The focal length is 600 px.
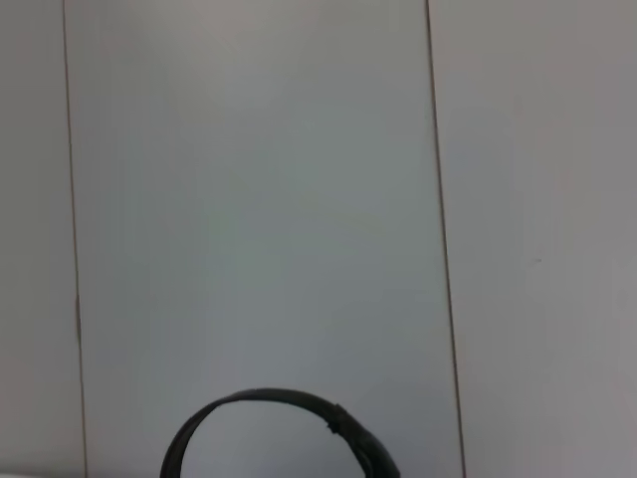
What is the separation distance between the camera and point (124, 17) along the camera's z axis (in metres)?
0.62

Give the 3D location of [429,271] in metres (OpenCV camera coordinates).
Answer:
(0.090, 0.026, 0.516)

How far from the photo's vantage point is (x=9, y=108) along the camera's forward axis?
67.8cm

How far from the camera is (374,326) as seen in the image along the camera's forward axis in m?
0.53

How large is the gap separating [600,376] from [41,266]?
1.832 ft

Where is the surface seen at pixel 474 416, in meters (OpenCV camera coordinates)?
(0.124, 0.146, 0.503)

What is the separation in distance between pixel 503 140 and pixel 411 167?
0.08 metres

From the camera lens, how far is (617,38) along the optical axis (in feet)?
1.54

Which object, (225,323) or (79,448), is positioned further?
(79,448)

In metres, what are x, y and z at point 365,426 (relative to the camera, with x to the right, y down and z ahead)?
(0.036, 0.164, 0.533)

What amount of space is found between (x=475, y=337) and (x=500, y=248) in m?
0.08

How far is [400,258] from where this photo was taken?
0.52 m

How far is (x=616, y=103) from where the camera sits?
468 mm

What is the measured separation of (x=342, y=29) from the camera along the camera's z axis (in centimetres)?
54.4

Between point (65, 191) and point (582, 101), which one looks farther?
point (65, 191)

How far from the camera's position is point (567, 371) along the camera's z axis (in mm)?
480

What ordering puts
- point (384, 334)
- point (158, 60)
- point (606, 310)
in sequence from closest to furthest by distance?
point (606, 310) → point (384, 334) → point (158, 60)

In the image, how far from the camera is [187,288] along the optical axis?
59.2cm

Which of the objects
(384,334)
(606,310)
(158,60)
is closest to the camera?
(606,310)

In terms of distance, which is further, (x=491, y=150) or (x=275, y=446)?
(x=275, y=446)

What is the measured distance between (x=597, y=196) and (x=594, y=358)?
12.6 centimetres

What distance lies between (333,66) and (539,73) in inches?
6.93

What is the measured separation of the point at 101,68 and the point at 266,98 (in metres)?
0.19
